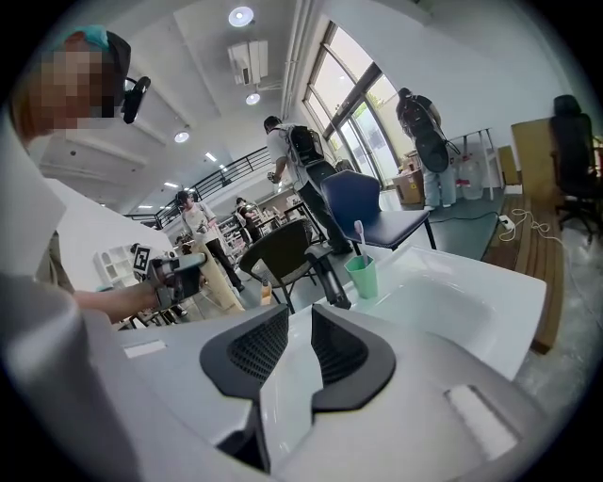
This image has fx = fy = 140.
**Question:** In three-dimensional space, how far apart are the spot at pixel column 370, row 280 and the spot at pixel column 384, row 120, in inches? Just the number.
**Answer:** 143.4

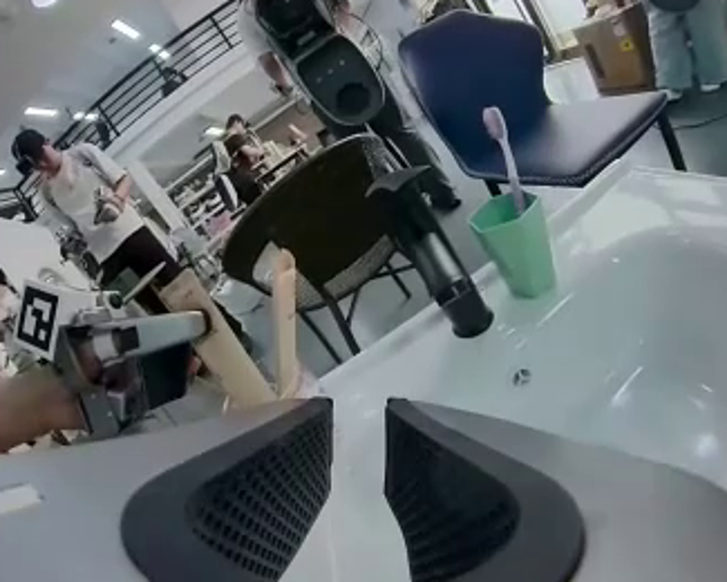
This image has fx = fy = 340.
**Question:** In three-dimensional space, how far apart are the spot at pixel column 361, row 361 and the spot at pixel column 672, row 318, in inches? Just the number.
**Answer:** 12.0

